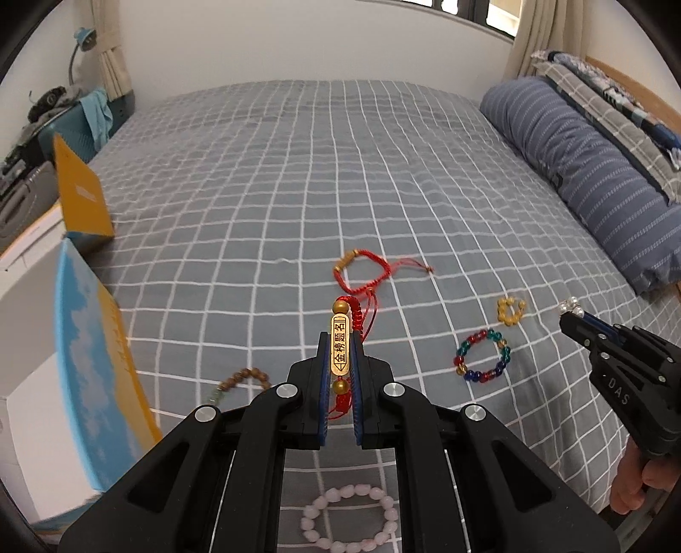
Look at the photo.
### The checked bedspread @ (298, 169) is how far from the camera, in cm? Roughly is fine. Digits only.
45

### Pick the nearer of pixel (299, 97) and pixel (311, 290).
pixel (311, 290)

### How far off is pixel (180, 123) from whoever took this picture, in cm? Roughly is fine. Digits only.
63

